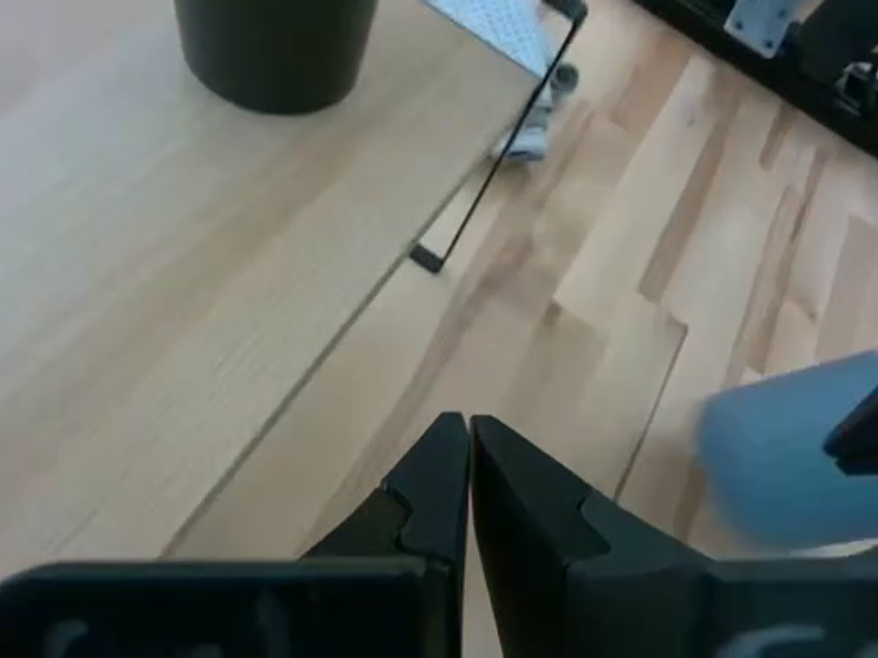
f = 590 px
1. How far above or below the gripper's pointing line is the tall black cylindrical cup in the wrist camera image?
7.4 centimetres up
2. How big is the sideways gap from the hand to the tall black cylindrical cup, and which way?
5.1 centimetres to the left
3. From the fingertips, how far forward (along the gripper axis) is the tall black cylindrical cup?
9.1 centimetres
